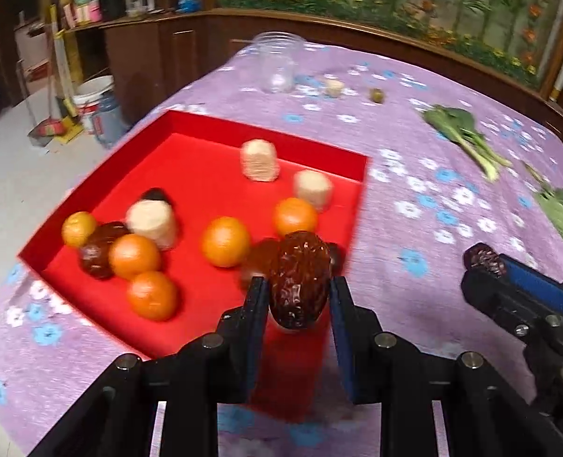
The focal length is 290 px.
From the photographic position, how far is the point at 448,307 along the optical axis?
0.655 ft

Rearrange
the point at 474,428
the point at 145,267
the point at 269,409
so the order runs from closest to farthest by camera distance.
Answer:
the point at 474,428, the point at 269,409, the point at 145,267

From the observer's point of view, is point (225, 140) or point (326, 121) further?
point (326, 121)

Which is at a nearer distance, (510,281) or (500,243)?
(510,281)

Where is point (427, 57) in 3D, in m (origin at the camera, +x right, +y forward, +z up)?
(0.652, 1.014, 0.766)

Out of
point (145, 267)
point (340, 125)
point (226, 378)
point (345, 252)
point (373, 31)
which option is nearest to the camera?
point (226, 378)

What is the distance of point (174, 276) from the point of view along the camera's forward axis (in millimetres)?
203

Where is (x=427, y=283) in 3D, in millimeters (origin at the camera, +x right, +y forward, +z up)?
(119, 214, -47)

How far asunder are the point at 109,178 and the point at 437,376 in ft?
0.96

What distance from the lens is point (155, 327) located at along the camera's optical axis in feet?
0.58

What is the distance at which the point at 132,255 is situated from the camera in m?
0.17

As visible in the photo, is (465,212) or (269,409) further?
(465,212)

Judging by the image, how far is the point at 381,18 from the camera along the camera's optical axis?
1.00 meters

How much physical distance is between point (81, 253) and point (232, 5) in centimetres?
144.8

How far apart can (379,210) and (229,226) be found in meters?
0.15

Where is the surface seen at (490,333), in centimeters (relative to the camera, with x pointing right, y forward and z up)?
(17.1, 18.2, -9.2)

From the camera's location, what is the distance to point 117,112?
1340 mm

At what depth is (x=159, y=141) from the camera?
11.89 inches

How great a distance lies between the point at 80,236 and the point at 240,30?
4.446ft

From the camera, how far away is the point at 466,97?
52.3 cm

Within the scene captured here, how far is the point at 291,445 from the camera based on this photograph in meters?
0.14

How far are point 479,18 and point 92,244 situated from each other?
1.62m

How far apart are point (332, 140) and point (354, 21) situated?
1.13 m
